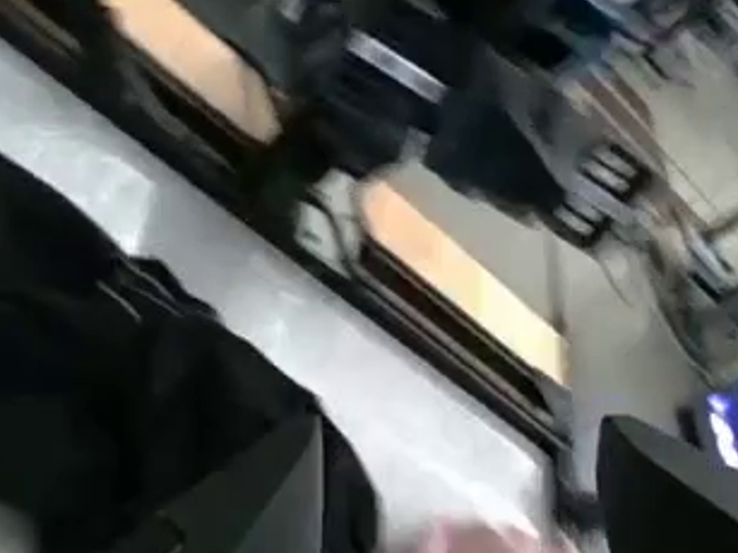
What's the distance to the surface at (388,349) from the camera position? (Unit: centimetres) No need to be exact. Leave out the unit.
64
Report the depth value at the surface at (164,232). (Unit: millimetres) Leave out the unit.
528
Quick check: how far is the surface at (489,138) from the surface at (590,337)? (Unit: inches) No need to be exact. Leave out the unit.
116
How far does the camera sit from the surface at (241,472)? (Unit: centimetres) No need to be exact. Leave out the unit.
8
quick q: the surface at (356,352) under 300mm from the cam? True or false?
False.
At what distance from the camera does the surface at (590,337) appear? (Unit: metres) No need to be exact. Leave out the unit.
3.15
